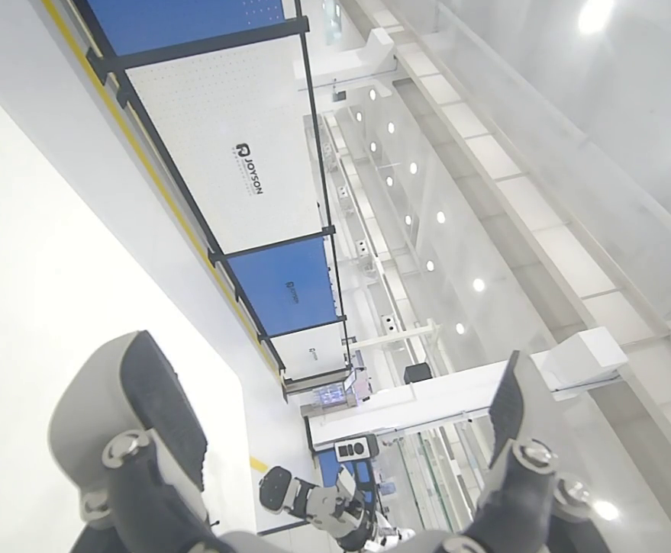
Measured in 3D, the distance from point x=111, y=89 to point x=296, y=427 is 11.5 feet.
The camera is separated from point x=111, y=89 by 6.0 feet.
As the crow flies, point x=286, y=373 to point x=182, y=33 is 10.6 feet.
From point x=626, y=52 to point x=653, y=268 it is 5.0 feet.
